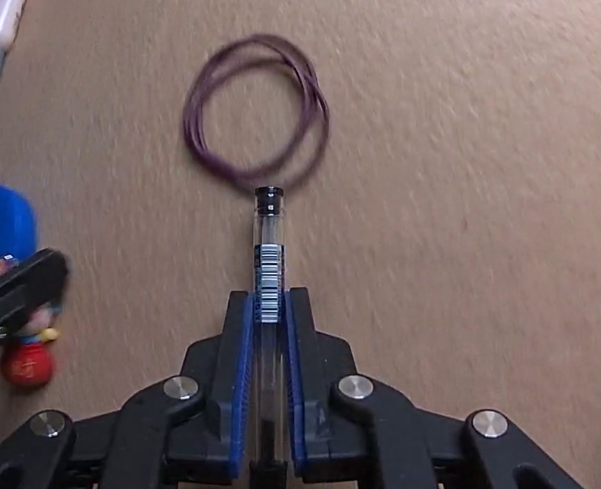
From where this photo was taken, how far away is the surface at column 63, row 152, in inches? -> 6.3 inches
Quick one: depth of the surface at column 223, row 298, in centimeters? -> 13.6 centimeters
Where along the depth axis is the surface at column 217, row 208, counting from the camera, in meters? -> 0.140 meters
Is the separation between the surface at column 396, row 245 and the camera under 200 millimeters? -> yep
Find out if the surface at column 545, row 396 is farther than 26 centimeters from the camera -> nope
